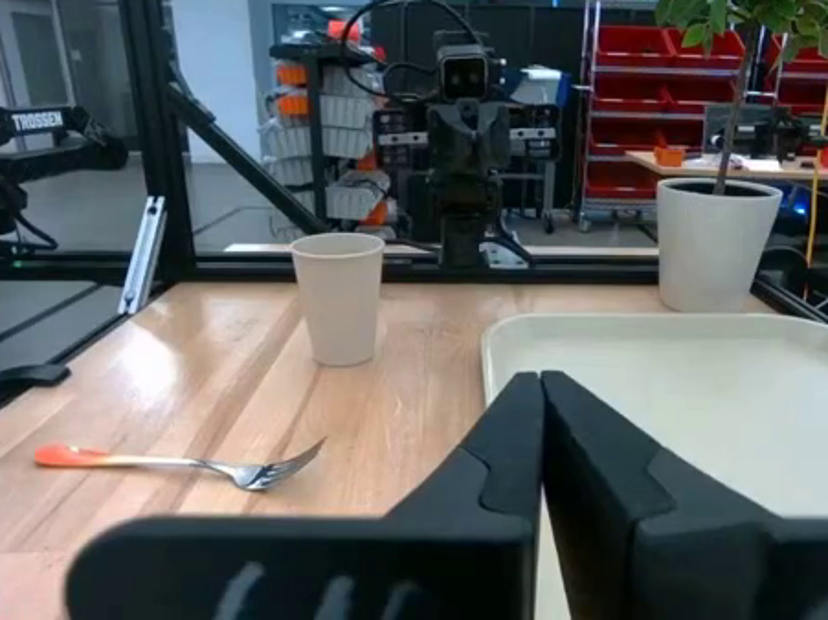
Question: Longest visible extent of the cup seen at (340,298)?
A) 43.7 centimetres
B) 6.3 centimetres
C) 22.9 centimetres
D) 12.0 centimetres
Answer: D

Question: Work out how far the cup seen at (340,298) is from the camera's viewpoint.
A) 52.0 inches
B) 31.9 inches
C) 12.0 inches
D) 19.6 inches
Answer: D

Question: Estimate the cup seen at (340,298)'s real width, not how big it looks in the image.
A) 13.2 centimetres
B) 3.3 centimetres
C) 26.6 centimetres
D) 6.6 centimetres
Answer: D

